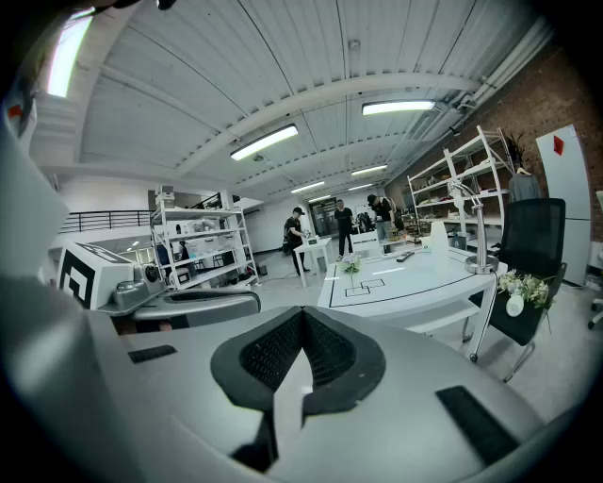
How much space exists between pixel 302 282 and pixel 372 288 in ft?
6.96

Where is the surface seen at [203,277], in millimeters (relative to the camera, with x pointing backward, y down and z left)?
(-2237, 770, 1808)

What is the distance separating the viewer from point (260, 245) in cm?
522.9

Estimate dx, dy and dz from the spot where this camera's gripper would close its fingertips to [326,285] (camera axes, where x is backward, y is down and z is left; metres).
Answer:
(-0.555, 0.187, -0.118)

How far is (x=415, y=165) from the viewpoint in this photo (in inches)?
145.73

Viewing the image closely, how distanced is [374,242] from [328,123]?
7.420 ft

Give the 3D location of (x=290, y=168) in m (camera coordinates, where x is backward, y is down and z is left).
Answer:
(-3.730, -1.858, 0.352)

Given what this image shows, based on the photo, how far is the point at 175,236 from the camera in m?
1.85

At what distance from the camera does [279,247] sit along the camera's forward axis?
16.637ft

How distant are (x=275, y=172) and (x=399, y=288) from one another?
4008 mm

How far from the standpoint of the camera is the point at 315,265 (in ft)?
10.53

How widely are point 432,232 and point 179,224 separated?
3317mm

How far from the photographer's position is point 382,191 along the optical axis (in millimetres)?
4796

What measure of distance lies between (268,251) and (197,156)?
3780 mm

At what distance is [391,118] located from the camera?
2131 mm

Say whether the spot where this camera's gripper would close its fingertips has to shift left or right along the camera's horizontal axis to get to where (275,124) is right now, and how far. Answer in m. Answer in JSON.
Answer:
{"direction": "left", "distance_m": 0.450}

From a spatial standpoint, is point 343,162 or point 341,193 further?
point 341,193

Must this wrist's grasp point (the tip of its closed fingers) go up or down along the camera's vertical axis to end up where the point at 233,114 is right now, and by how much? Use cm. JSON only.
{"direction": "up", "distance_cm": 174.0}

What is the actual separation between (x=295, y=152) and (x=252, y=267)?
308.1 centimetres

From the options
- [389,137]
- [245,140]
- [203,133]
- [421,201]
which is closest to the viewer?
[203,133]

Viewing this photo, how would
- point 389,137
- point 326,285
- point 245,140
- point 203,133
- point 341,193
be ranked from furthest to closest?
point 341,193 > point 389,137 > point 245,140 > point 203,133 > point 326,285

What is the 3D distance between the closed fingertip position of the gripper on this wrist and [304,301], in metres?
2.22

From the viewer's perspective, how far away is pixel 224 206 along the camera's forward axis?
3.56 metres

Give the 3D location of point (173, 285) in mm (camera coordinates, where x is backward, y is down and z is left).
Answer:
(-1682, 766, 1990)

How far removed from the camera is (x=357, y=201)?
197.48 inches

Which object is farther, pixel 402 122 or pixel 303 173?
pixel 303 173

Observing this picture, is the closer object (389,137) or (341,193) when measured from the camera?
(389,137)
